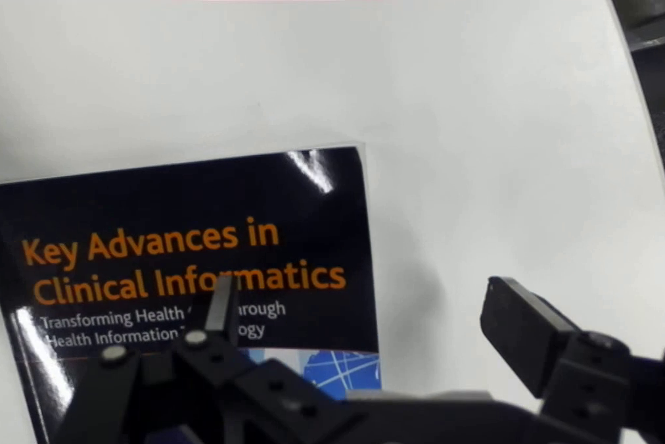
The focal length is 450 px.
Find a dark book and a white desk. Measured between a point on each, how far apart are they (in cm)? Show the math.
Dark book: pixel (171, 260), depth: about 18.3 cm
White desk: pixel (487, 164), depth: about 16.6 cm
Offset across the image: about 12.5 cm
Depth offset = 18.3 - 16.6 = 1.7 cm
Total distance = sqrt(offset across the image^2 + depth offset^2) = sqrt(12.5^2 + 1.7^2) = 12.6 cm
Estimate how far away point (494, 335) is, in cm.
15.1
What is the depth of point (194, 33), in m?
0.165
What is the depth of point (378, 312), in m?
0.183
